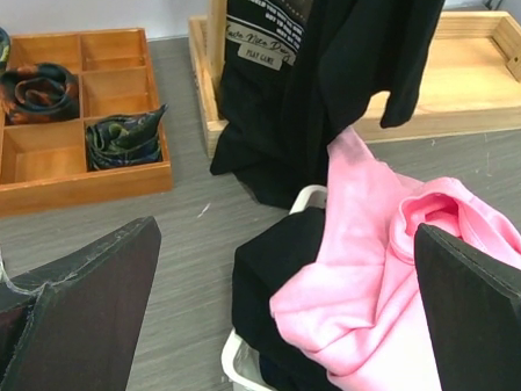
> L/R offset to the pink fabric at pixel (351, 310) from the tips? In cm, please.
right by 3.9 cm
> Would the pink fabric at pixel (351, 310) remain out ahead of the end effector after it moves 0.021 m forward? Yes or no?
yes
